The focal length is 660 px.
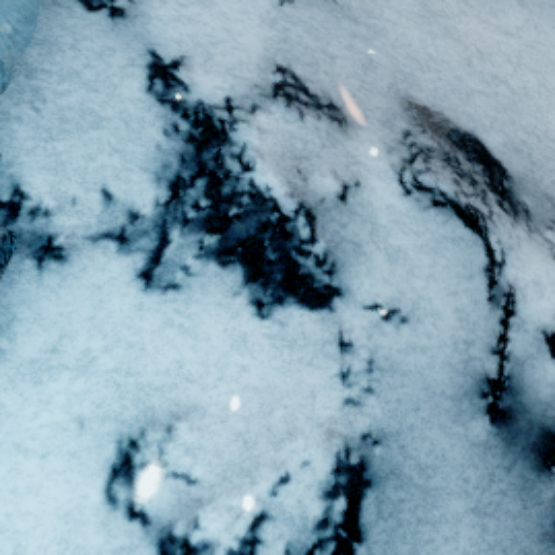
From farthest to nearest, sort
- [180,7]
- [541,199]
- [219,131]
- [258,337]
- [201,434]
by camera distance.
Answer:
[541,199] > [180,7] > [219,131] > [258,337] > [201,434]

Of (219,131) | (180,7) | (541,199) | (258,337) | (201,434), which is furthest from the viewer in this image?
(541,199)

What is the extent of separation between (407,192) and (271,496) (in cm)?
178

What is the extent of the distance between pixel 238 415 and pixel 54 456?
2.35 ft

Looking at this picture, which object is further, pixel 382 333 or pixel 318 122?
pixel 318 122

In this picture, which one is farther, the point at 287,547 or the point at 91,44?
the point at 91,44

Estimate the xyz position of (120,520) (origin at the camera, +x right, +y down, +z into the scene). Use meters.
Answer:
(-0.55, 0.86, 2.75)

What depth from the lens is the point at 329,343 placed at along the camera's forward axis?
331 centimetres

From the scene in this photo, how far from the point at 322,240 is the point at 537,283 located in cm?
150

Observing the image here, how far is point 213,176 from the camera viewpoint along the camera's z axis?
329 centimetres

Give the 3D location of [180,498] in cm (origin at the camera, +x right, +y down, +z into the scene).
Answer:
(-35, 82, 284)

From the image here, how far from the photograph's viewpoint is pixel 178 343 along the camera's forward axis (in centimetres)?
302

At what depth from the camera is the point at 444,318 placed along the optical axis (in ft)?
12.0

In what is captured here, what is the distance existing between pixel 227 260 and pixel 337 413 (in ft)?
2.87

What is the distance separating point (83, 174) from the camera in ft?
10.1

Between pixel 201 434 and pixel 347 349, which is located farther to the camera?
pixel 347 349

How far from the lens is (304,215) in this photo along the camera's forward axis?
342 centimetres

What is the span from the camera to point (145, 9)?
3514 millimetres

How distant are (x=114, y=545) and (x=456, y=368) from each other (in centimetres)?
184

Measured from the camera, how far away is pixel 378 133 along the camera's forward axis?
3928 mm

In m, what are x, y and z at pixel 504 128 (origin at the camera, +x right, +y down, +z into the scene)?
(1.76, -1.15, 4.83)

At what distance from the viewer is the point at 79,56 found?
10.7ft

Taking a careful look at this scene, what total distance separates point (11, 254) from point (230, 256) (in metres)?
0.91
